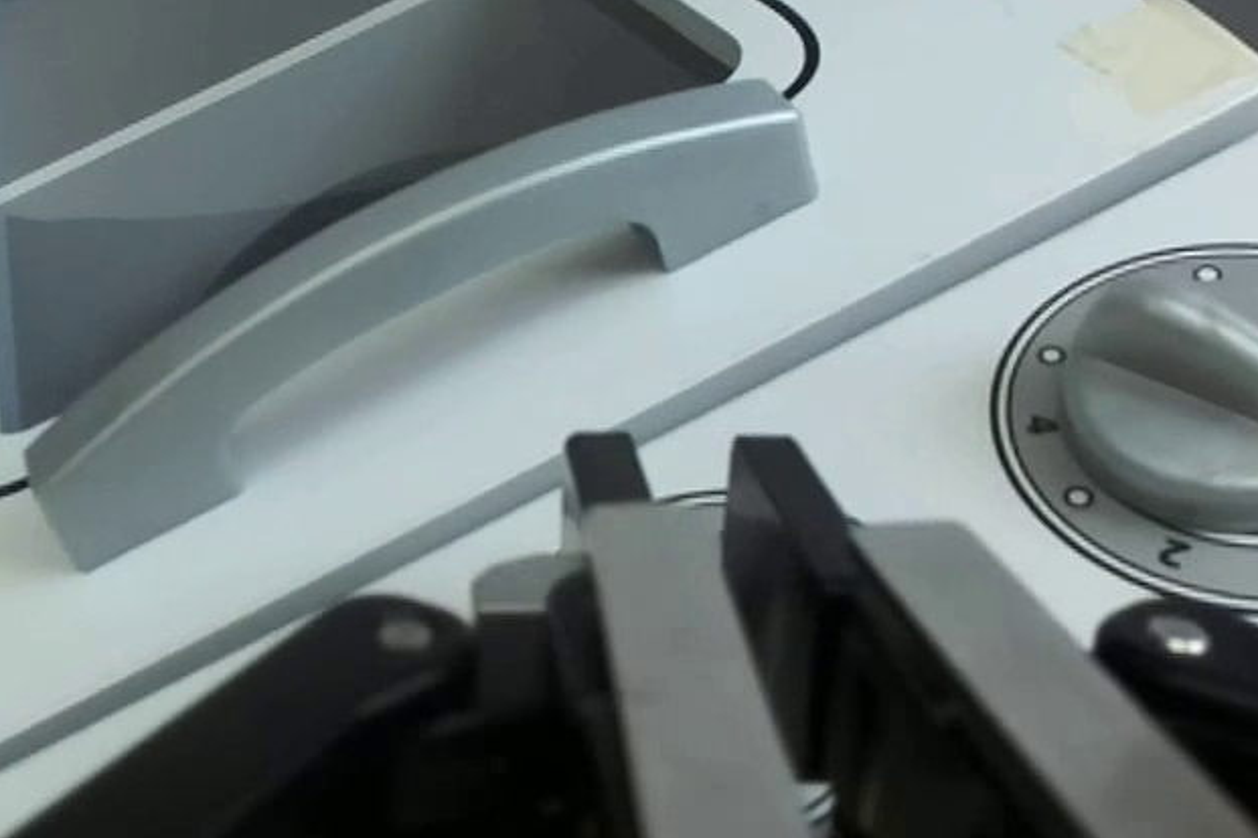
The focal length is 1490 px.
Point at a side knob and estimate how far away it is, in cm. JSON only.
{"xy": [1224, 387], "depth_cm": 17.2}
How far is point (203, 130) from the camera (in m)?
0.32
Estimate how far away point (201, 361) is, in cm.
20.3
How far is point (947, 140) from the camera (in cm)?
22.5
